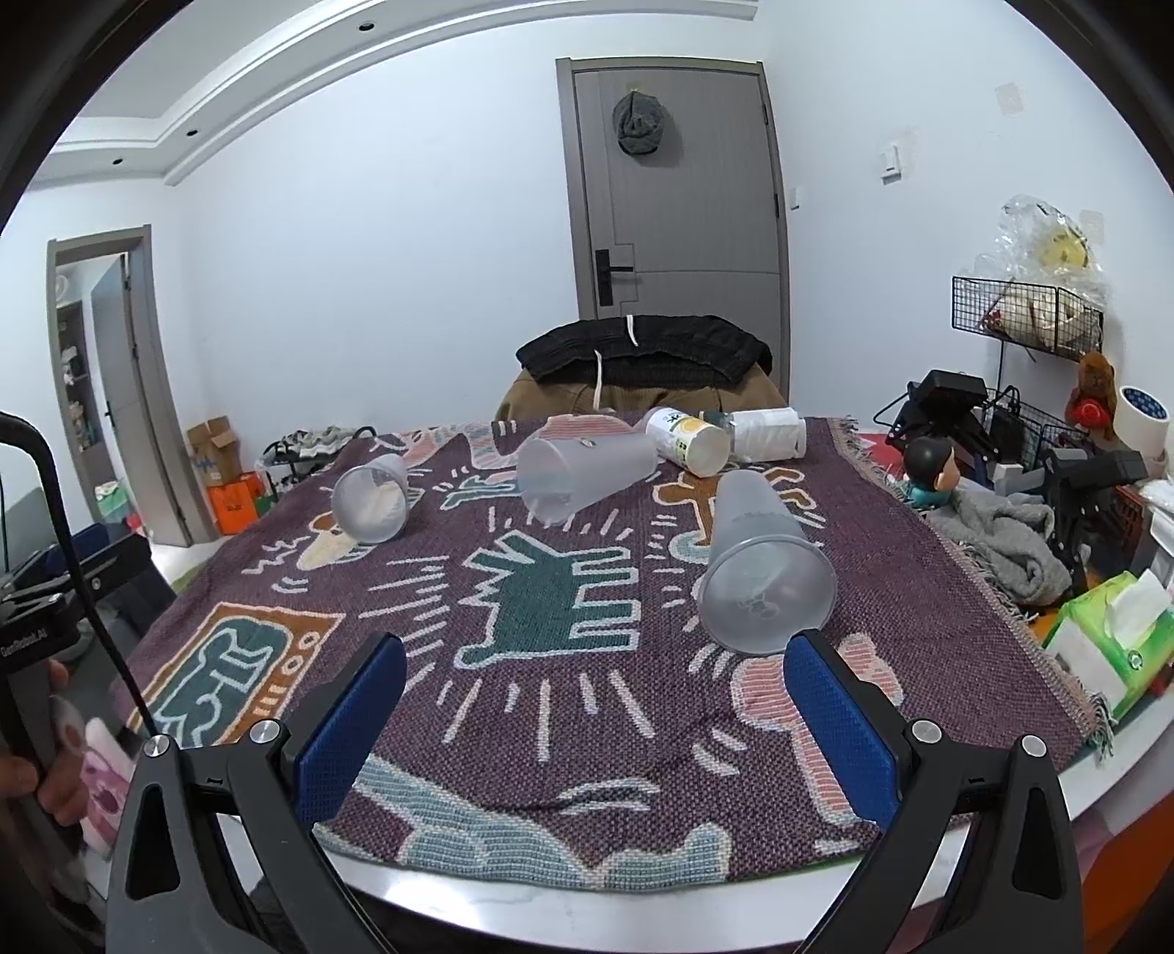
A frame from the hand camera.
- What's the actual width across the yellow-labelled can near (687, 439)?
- 5.8 centimetres.
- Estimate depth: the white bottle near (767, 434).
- 51.2 centimetres.
